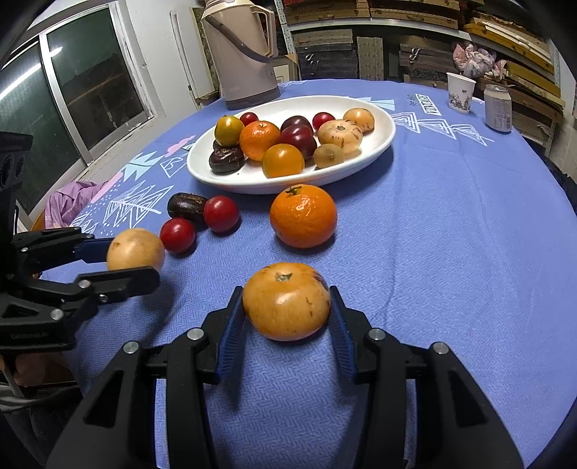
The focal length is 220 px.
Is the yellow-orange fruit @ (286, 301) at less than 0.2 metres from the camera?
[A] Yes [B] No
[A]
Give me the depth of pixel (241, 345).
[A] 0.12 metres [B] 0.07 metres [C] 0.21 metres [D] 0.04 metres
[A]
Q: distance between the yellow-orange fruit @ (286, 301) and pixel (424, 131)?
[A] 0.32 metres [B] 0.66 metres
[A]
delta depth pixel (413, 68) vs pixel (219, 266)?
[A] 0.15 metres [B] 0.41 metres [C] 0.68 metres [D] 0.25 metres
[C]
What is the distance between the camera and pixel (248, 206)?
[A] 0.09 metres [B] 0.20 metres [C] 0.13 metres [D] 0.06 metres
[B]
